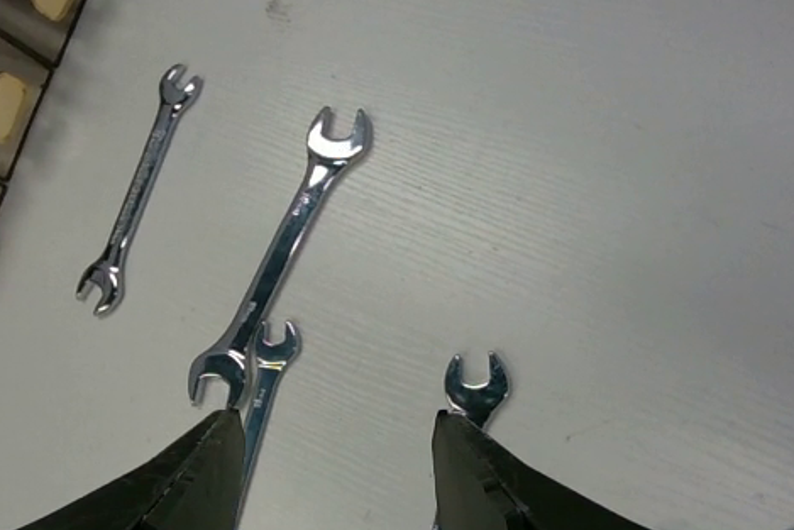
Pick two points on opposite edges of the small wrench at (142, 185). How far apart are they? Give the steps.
Physical span ≈ 12.5 cm
Opposite edges: (100, 289), (182, 87)
Span in the image = √((182 − 100)² + (289 − 87)²) = 218 px
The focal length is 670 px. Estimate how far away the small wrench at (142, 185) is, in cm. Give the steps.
Depth = focal length × physical span ÷ span in the image = 670 × 12.5 ÷ 218 = 38.4 cm
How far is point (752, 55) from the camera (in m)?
0.280
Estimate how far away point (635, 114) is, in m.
0.293
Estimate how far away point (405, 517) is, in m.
0.307
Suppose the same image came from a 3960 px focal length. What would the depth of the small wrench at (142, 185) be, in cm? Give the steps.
Depth = focal length × physical span ÷ span in the image = 3960 × 12.5 ÷ 218 = 227.1 cm
